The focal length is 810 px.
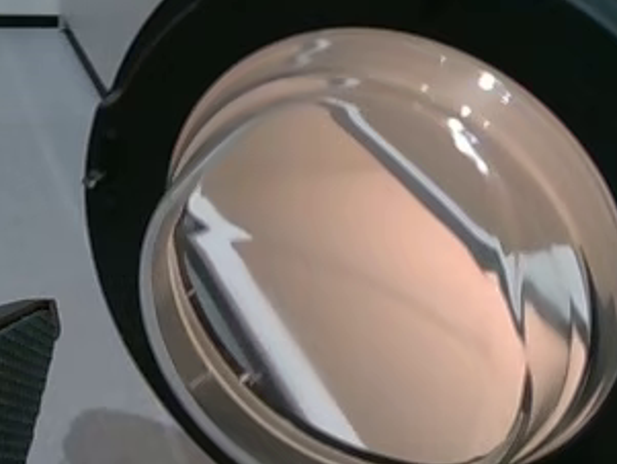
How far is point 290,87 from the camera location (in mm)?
430

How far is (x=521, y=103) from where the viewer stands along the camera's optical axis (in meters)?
0.403

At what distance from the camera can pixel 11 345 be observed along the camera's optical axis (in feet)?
0.308

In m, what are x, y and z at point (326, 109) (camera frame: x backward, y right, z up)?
(-0.420, 0.010, 0.063)

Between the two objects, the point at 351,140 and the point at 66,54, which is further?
the point at 66,54

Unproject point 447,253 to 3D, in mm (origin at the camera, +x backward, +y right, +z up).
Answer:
(-423, 74, -12)

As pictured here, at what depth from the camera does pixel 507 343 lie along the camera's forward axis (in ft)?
1.407

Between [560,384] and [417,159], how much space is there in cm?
14.8

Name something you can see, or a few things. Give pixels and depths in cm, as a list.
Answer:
- porthole door [437, 233]: 42.1 cm

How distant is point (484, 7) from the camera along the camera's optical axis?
1.299 ft

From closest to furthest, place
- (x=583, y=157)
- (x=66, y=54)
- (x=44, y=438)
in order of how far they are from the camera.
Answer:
1. (x=583, y=157)
2. (x=44, y=438)
3. (x=66, y=54)

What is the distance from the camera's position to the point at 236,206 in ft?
1.508

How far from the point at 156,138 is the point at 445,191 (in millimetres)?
205

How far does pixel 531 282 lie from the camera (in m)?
0.412

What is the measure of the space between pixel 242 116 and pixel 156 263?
107 millimetres

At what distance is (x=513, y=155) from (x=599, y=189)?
0.049 m

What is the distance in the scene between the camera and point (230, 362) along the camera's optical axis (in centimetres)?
51.6

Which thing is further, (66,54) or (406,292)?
(66,54)
